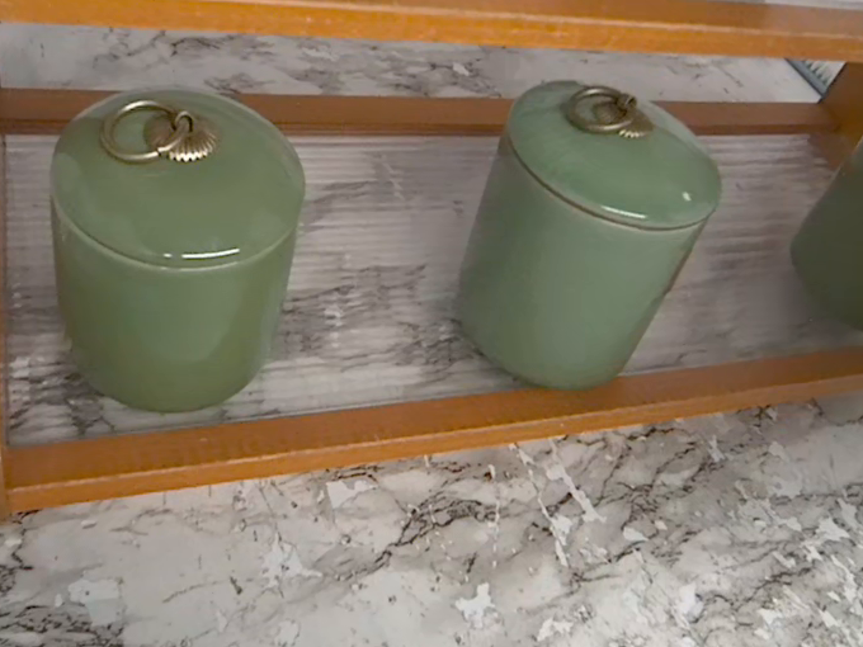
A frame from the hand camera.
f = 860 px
The green canister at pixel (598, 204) sits toward which compass direction, west or east, if this photo was taken with the camera level and looking north? east
If this photo were rotated 180 degrees, which side would the green canister be on, right or left? left
